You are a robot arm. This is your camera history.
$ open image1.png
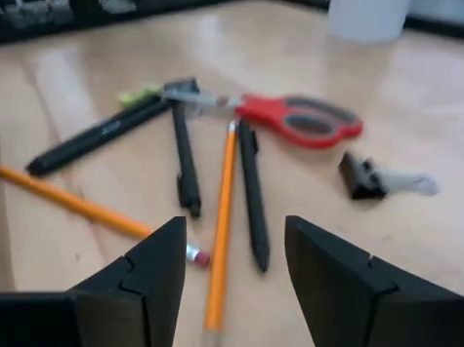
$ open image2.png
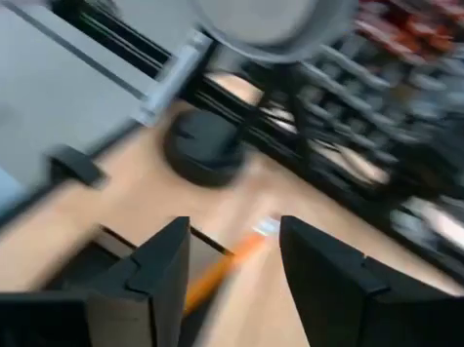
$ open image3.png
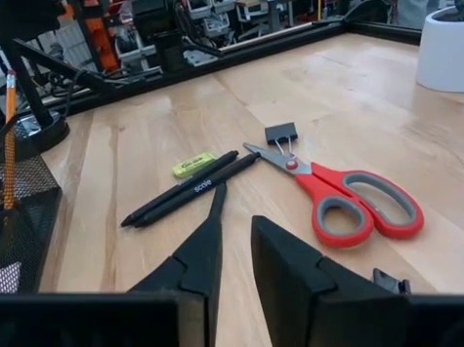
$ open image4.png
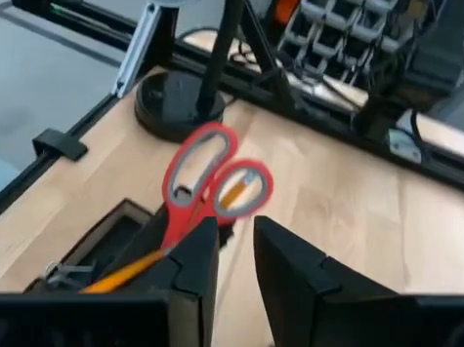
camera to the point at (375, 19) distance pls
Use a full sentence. Judging by eye, the point at (375, 19) is 177.5cm from the camera.
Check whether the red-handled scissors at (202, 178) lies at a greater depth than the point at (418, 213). No.
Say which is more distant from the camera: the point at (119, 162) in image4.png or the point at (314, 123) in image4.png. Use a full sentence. Of the point at (119, 162) in image4.png and the point at (314, 123) in image4.png, the one farther from the camera is the point at (314, 123) in image4.png.
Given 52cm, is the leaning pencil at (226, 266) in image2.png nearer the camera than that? Yes.
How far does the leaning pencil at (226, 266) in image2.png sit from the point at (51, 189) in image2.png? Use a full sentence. The real-world distance between the point at (51, 189) in image2.png and the leaning pencil at (226, 266) in image2.png is approximately 19.8cm.
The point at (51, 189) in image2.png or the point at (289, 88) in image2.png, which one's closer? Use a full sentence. Comparing the point at (289, 88) in image2.png and the point at (51, 189) in image2.png, the smaller distance from the camera belongs to the point at (51, 189) in image2.png.
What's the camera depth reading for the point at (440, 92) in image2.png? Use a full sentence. The point at (440, 92) in image2.png has a depth from the camera of 176.0cm.
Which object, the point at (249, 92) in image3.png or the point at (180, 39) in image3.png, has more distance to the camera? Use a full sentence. Of the pair the point at (249, 92) in image3.png and the point at (180, 39) in image3.png, the one farther out is the point at (180, 39) in image3.png.
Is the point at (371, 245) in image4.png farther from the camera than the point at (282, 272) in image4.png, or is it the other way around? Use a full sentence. Between the point at (371, 245) in image4.png and the point at (282, 272) in image4.png, the one lying at greater depth is the point at (371, 245) in image4.png.
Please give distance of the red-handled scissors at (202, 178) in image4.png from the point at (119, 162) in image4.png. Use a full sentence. From the red-handled scissors at (202, 178) in image4.png to the point at (119, 162) in image4.png it is 18.3cm.
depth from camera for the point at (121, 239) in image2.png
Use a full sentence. The depth of the point at (121, 239) in image2.png is 29.7cm.
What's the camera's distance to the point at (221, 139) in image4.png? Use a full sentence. The camera sees the point at (221, 139) in image4.png at a depth of 44.0cm.
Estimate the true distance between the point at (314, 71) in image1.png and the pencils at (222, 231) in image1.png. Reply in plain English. Straight-line distance, the point at (314, 71) in image1.png to the pencils at (222, 231) in image1.png: 26.3cm.
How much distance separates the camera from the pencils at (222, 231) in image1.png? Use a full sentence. The scene depth at the pencils at (222, 231) in image1.png is 17.5cm.
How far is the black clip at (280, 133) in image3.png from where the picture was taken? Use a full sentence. Measured from the camera, the black clip at (280, 133) in image3.png is 34.9cm away.
